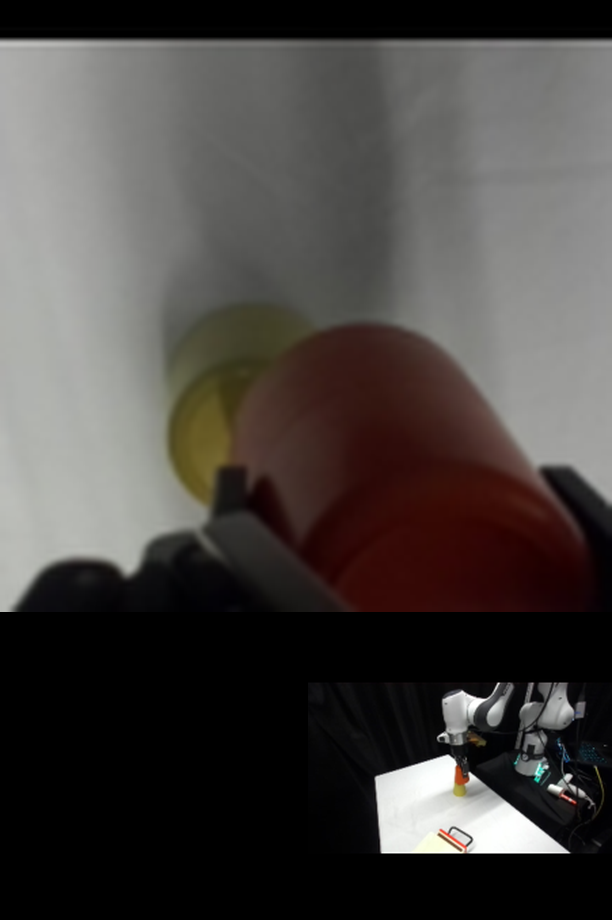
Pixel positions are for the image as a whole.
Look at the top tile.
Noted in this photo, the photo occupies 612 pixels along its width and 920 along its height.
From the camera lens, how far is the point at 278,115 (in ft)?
0.959

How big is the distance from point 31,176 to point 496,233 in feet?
0.649

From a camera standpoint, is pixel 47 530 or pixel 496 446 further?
pixel 47 530

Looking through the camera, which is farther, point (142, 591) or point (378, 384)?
point (378, 384)

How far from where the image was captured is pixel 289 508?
0.120m

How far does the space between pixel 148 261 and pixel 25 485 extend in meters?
0.119

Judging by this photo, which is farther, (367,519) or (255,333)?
(255,333)

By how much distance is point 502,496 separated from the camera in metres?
0.112

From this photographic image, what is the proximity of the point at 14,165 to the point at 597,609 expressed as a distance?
26.7cm

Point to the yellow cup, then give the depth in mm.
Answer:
(216, 395), 216 mm

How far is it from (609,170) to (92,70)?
217 mm

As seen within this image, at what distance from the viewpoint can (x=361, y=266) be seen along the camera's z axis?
300mm

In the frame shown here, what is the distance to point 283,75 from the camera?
0.291m

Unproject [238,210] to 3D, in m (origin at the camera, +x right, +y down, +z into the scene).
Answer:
(-0.029, -0.040, 0.294)

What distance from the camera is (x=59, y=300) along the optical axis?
29.2cm

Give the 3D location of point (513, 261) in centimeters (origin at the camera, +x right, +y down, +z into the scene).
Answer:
(8.9, -1.8, 30.4)

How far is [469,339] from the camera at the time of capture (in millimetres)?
306

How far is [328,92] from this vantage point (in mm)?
293
